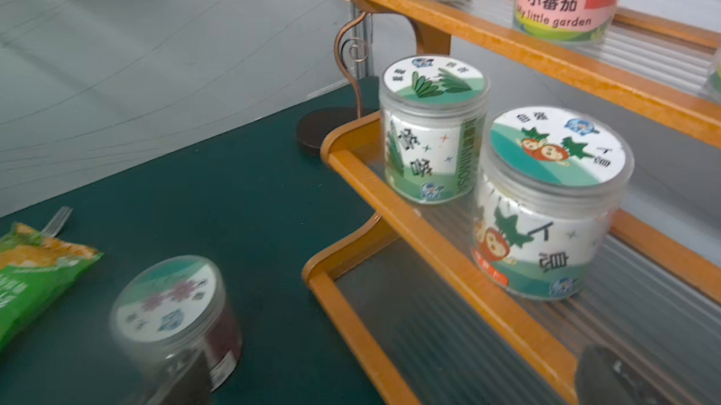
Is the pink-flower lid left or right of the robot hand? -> left
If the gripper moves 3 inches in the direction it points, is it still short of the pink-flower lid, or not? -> yes
